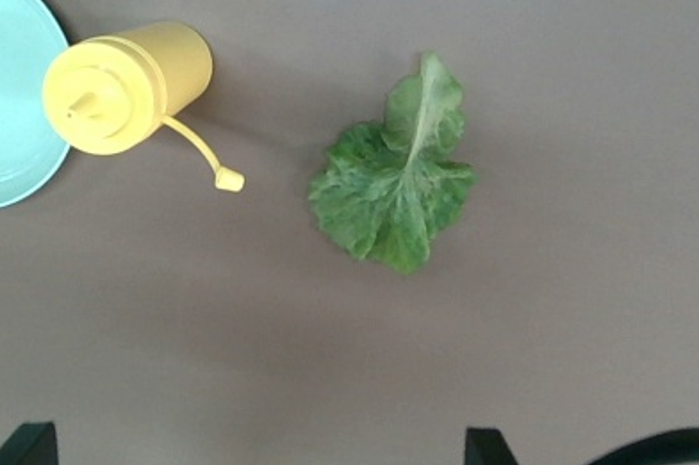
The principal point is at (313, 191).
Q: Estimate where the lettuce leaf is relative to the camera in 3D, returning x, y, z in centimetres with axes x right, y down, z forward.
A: (5.9, -0.2, 52.8)
